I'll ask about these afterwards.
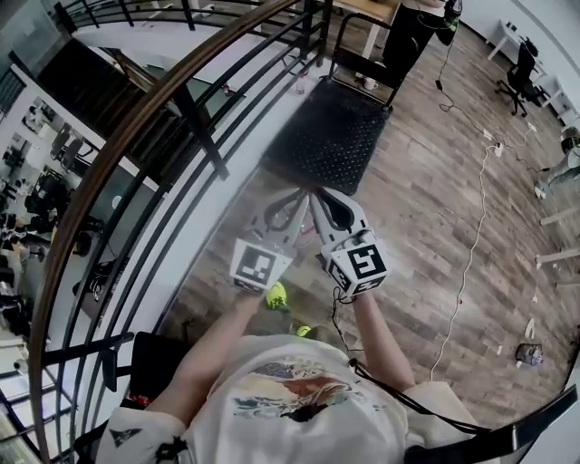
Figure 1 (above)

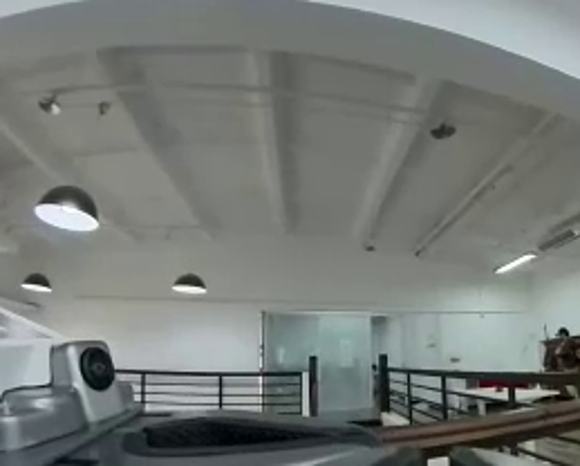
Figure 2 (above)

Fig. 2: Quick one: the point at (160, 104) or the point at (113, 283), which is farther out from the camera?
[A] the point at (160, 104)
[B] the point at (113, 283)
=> B
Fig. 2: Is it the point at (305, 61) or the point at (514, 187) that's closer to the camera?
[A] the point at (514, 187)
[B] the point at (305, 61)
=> B
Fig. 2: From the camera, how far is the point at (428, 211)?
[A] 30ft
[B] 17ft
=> B
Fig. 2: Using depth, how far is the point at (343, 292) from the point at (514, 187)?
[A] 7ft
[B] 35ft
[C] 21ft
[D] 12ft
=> D
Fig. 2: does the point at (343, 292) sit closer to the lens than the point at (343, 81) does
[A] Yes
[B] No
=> B
